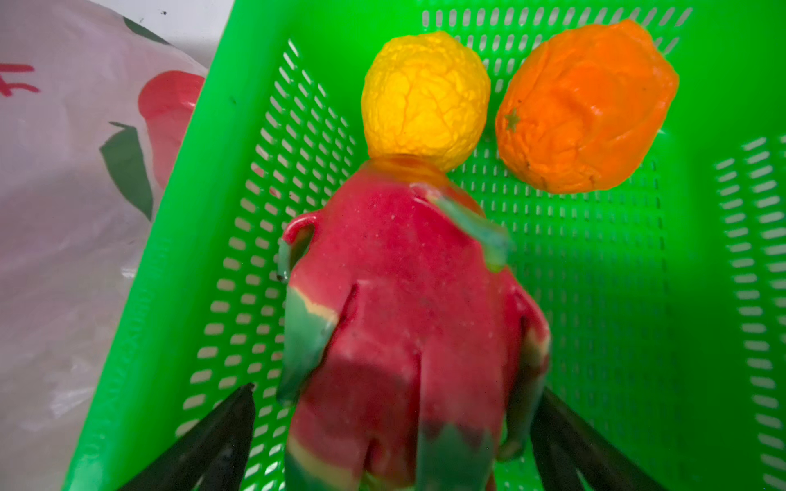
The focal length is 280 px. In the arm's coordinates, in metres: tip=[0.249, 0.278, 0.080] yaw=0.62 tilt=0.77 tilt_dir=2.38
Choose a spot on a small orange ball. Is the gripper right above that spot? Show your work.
Small orange ball: pixel (586, 106)
Where the gripper would land: (389, 398)
Error right in the image ~ 0.081 m
Error up in the image ~ 0.102 m
Image right, in the arm's axes = (cos(yaw), sin(yaw)) = (cos(0.62), sin(0.62)) = (0.814, 0.581)
Image up, in the arm's axes = (-sin(yaw), cos(yaw)) = (-0.581, 0.814)
Move = error right * image right + error up * image up = 0.081 * (0.814, 0.581) + 0.102 * (-0.581, 0.814) = (0.007, 0.130) m
New position = tip + move = (0.249, 0.278) + (0.007, 0.130) = (0.256, 0.408) m
Distance to move = sqrt(0.007**2 + 0.130**2) = 0.130 m
Lined up (within 0.02 m)? 0.130 >= 0.02, so no
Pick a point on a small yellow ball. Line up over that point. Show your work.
Small yellow ball: pixel (425, 97)
Where the gripper would land: (389, 398)
Error right in the image ~ 0.016 m
Error up in the image ~ 0.116 m
Image right, in the arm's axes = (cos(yaw), sin(yaw)) = (cos(0.62), sin(0.62)) = (0.814, 0.581)
Image up, in the arm's axes = (-sin(yaw), cos(yaw)) = (-0.581, 0.814)
Move = error right * image right + error up * image up = 0.016 * (0.814, 0.581) + 0.116 * (-0.581, 0.814) = (-0.054, 0.104) m
New position = tip + move = (0.249, 0.278) + (-0.054, 0.104) = (0.195, 0.382) m
Distance to move = sqrt((-0.054)**2 + 0.104**2) = 0.117 m
Lined up before the move (within 0.02 m)? 0.117 >= 0.02, so no
